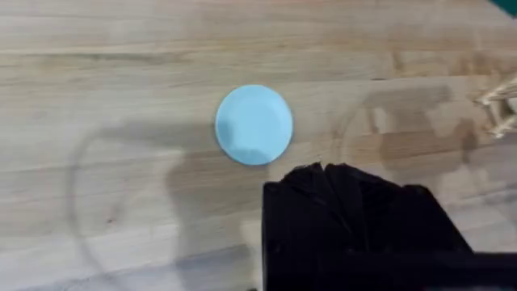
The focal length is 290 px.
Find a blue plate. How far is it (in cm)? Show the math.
Location: (254, 117)
Opposite edges: (254, 85), (254, 164)
Size in pixels = 164 - 85 = 79 px
Real size ≈ 11.4 cm
Distance = focal length * real size / size in pixels = 290 * 11.4 / 79 = 41.8 cm
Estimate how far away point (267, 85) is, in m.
0.438
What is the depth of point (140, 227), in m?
0.385
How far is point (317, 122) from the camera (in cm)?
46.0
